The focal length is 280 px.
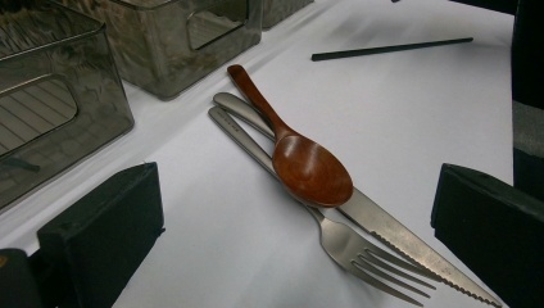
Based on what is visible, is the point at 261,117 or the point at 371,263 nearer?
the point at 371,263

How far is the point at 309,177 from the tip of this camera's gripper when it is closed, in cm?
5.8

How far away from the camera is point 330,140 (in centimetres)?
22.4

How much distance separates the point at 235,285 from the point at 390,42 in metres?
0.341

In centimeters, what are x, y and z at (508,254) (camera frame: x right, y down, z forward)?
(5.4, 2.3, 6.3)

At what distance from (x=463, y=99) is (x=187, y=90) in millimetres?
272

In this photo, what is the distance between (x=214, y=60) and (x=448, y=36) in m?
0.325

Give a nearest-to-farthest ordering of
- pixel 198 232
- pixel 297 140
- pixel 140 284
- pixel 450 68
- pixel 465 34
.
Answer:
pixel 140 284 < pixel 198 232 < pixel 297 140 < pixel 450 68 < pixel 465 34

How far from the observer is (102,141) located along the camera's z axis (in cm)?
19.7

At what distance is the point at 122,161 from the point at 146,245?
13.8 centimetres

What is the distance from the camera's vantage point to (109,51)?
6.86 inches

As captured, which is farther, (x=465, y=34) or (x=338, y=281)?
(x=465, y=34)

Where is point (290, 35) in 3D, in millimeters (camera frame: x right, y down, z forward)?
(23, -148, 346)

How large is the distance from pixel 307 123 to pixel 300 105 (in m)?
0.024

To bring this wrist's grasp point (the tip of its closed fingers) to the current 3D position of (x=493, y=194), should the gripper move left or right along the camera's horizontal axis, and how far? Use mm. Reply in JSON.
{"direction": "right", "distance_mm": 43}

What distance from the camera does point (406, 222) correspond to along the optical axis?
179 millimetres

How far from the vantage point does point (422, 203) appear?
0.190 m

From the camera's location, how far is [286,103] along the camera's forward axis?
25.2 cm

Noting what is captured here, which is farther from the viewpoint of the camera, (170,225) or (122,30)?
(122,30)

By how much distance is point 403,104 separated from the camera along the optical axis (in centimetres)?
26.6

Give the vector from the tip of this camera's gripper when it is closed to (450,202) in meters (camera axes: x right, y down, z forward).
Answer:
(0.040, 0.006, -0.038)

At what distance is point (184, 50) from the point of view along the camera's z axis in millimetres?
227

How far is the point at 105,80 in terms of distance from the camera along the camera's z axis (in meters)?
0.179

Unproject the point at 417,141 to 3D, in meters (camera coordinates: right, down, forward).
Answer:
(0.122, -0.010, 0.232)

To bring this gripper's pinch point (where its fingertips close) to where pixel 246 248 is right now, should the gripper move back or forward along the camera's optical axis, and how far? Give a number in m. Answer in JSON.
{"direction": "forward", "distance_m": 0.046}

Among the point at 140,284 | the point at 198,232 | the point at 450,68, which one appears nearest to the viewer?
the point at 140,284

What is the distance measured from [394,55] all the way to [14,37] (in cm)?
38.8
